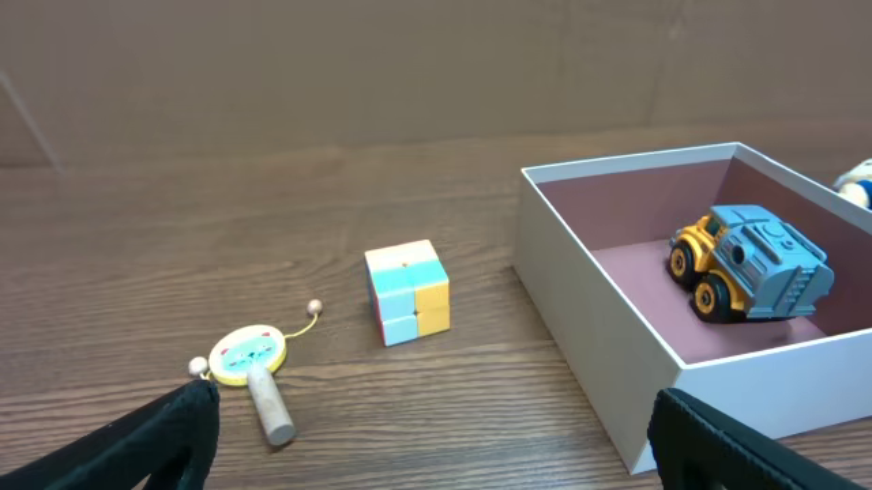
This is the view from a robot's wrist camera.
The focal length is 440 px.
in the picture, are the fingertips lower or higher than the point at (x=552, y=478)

higher

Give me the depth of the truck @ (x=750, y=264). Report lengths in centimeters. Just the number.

29

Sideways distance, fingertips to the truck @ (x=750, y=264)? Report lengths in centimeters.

right by 21

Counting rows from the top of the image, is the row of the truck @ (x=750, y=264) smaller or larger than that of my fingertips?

smaller

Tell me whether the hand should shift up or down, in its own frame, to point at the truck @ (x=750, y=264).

down

